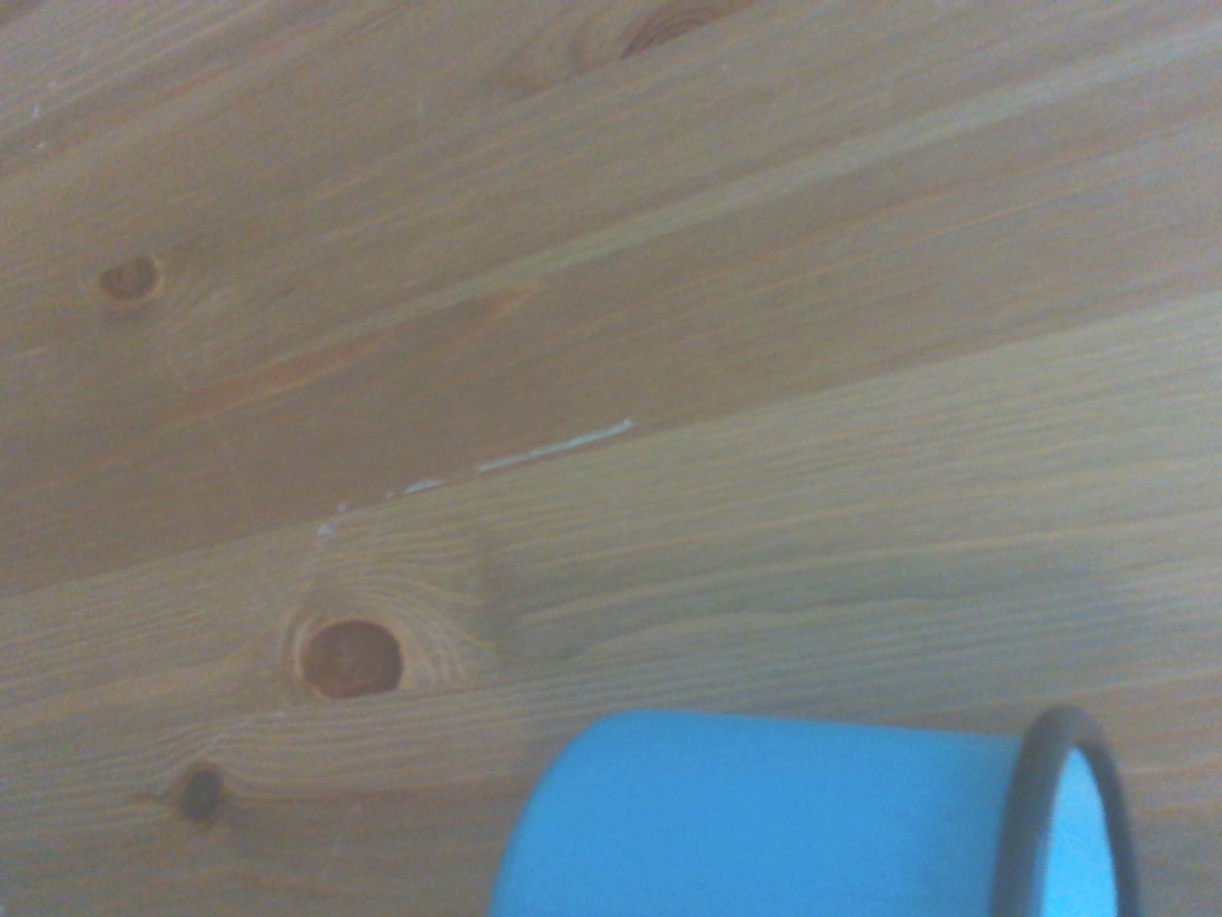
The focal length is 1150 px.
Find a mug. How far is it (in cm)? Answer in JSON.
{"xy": [802, 816], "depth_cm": 15.7}
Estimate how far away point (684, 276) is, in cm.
26.3
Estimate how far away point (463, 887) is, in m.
0.263
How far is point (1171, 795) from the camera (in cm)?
20.2
